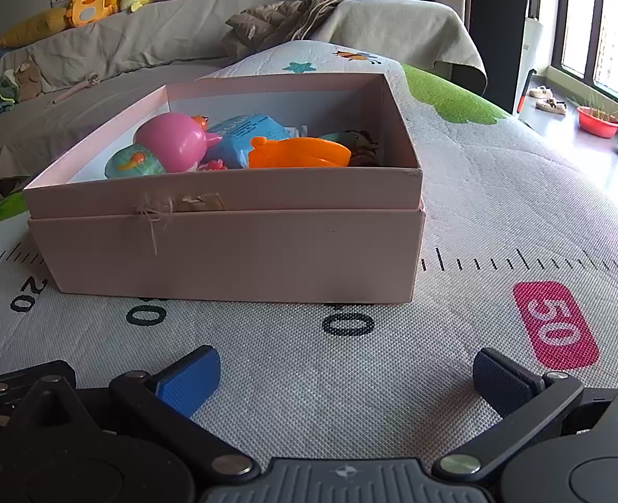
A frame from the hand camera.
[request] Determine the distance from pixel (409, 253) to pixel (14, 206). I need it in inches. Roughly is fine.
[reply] 14in
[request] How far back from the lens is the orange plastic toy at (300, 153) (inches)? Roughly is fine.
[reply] 7in
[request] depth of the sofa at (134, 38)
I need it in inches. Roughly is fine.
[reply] 50in
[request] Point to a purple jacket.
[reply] This image doesn't seem to have a purple jacket in it.
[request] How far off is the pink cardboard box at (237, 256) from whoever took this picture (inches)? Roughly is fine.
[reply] 7in
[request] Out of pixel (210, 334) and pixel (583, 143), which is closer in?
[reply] pixel (210, 334)
